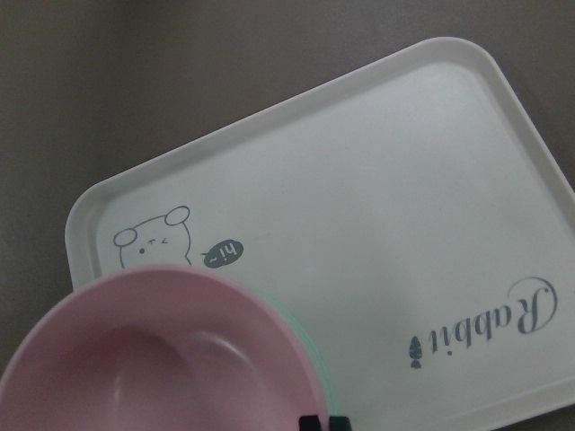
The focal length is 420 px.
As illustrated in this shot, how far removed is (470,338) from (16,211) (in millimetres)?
333

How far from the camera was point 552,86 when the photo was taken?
0.26 metres

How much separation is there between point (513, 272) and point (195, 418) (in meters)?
0.19

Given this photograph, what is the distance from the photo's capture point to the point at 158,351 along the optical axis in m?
0.22

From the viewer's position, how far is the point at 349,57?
0.29 m

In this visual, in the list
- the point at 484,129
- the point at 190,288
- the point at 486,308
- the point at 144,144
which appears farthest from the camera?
the point at 144,144

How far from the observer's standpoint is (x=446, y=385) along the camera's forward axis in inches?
8.97

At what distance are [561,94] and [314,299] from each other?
0.644 ft

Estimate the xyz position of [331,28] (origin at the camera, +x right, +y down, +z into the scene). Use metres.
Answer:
(0.031, -0.134, 0.300)

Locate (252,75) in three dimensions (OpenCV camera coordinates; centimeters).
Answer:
(-2.6, -10.2, 30.5)

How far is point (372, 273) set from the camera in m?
0.25

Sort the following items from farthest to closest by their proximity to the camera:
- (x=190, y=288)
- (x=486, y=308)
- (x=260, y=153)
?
(x=260, y=153)
(x=486, y=308)
(x=190, y=288)

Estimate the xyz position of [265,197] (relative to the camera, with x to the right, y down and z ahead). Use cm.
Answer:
(-1.5, -1.1, 27.8)

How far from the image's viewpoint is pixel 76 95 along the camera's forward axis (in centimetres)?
33.7

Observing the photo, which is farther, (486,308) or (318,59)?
(318,59)

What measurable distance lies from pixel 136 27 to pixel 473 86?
0.868ft

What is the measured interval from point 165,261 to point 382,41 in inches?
8.38

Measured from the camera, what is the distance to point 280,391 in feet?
0.67

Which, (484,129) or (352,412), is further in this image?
(484,129)

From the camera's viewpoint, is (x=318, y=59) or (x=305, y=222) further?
(x=318, y=59)

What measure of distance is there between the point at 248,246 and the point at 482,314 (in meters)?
0.14

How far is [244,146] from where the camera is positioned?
29.1 centimetres

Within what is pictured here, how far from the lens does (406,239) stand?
252 millimetres
